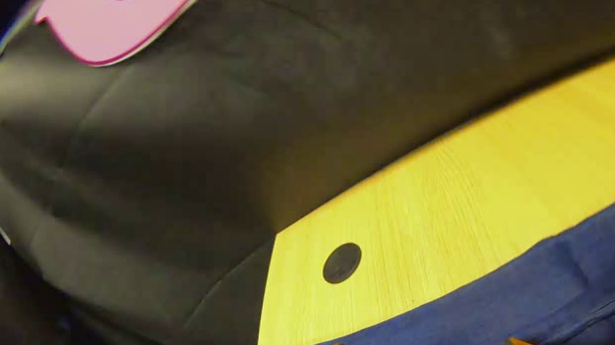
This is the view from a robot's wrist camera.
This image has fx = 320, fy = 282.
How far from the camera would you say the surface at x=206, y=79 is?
Estimated at 33.6 cm.
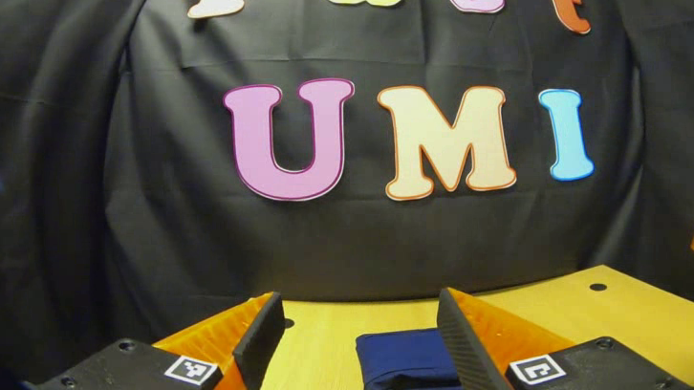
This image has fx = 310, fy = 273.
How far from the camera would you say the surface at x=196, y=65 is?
Estimated at 62.9 cm.
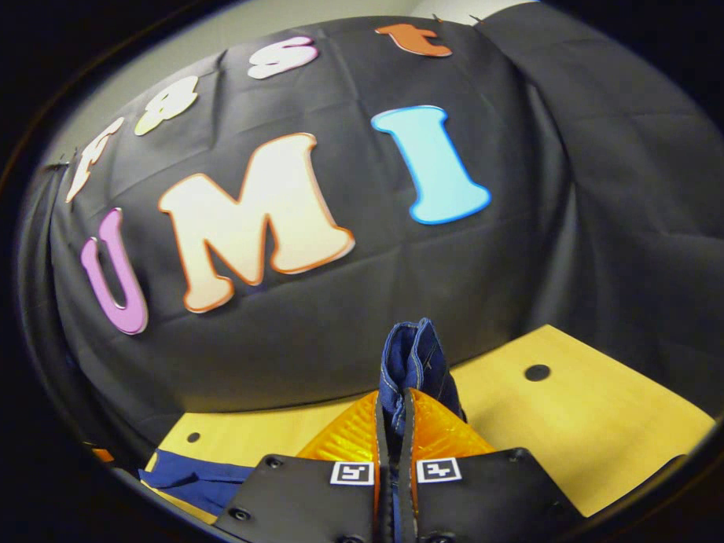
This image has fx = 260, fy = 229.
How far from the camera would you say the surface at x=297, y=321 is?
Estimated at 41.5 cm.
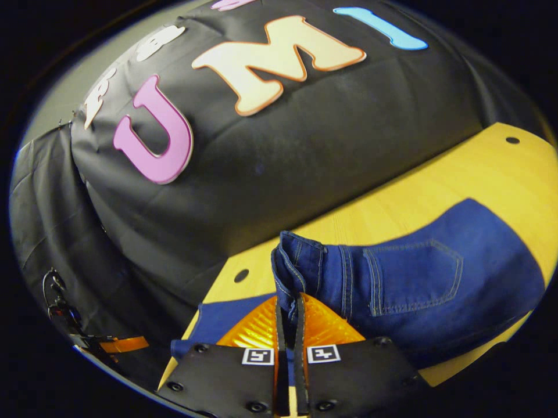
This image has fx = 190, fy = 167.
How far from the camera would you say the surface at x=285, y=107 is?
Estimated at 35.9 cm.
